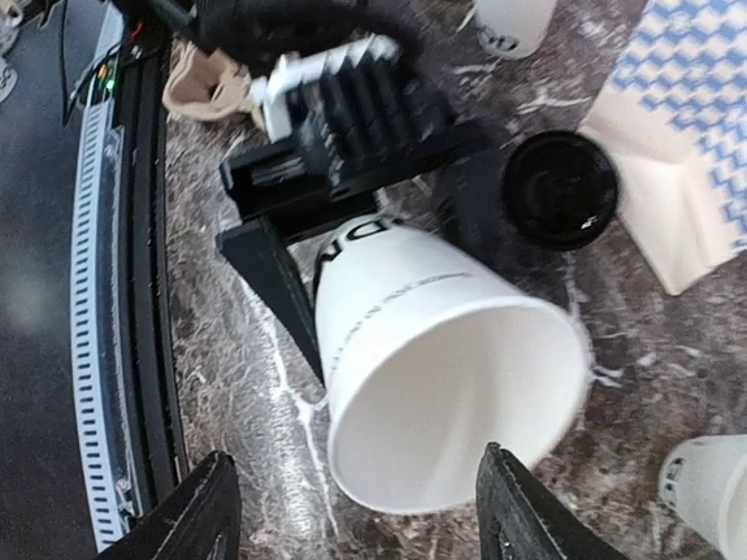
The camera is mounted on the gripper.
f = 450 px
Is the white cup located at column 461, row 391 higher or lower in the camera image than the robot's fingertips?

higher

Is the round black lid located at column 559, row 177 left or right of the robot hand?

right

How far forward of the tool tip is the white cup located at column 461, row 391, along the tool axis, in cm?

4.6 cm

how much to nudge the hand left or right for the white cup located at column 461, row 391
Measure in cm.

3.4 cm right

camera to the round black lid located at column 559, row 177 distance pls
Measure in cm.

31.8 cm

